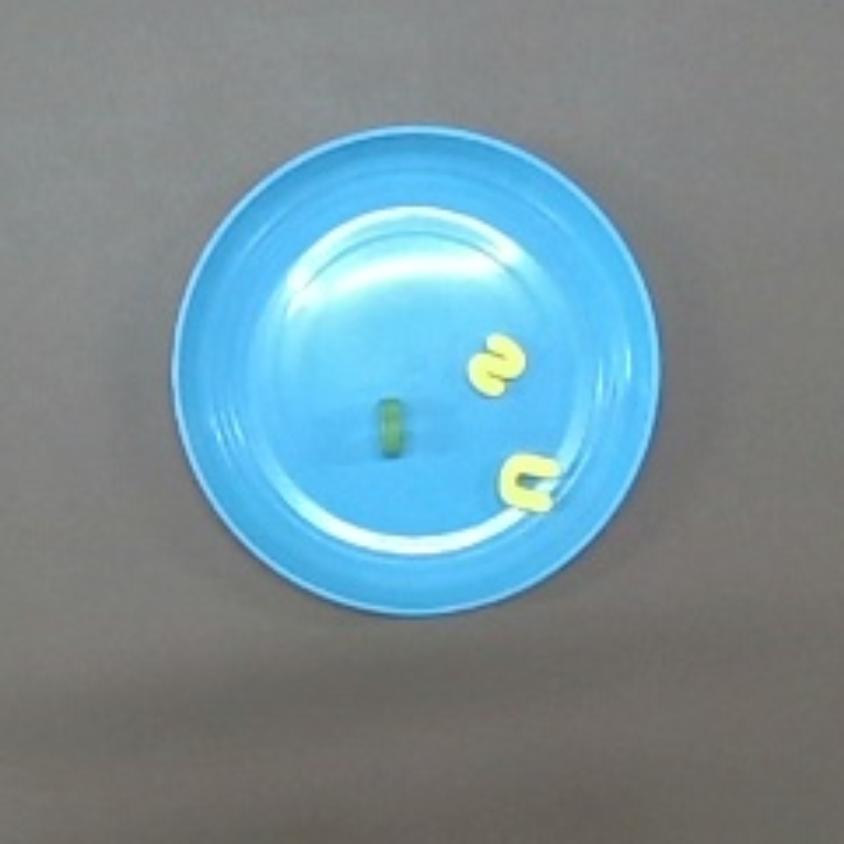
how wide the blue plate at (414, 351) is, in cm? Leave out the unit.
19.7
